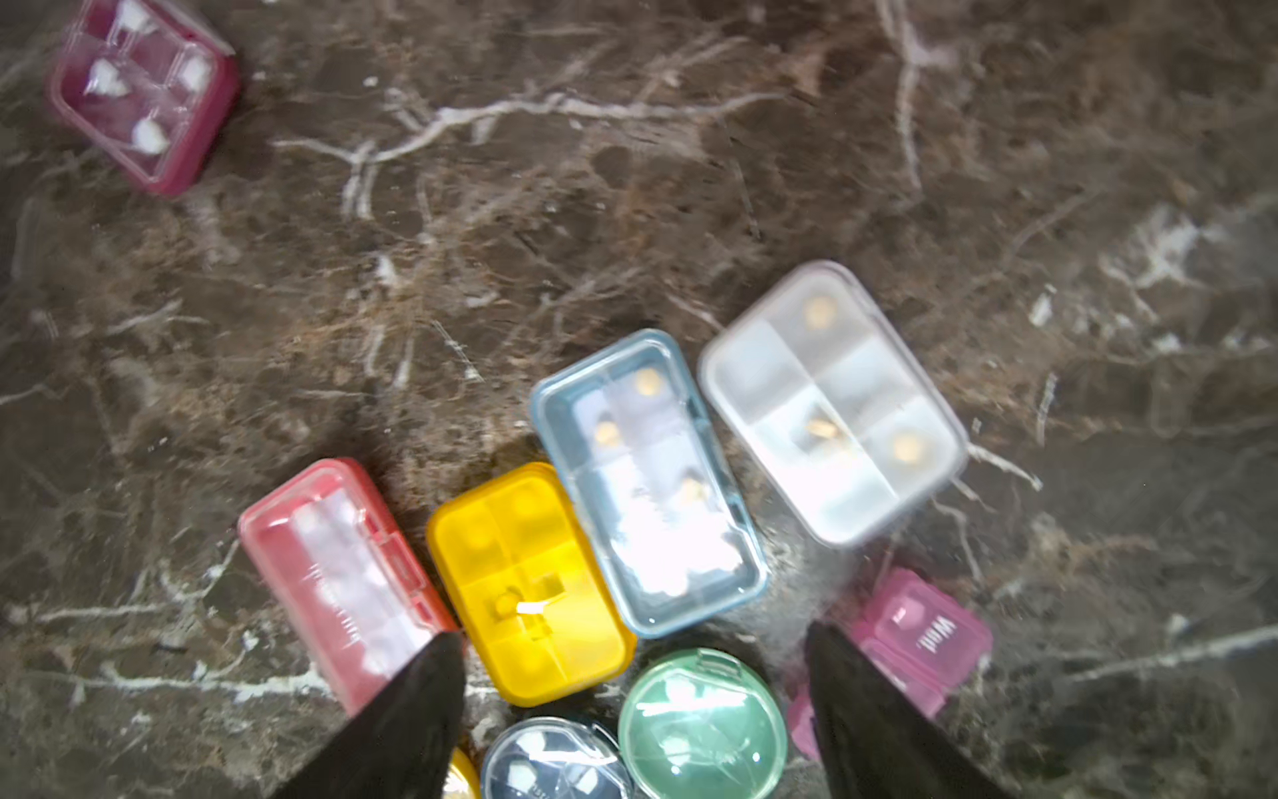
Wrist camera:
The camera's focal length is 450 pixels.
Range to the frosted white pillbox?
174 millimeters.
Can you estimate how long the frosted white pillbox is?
96 millimeters.
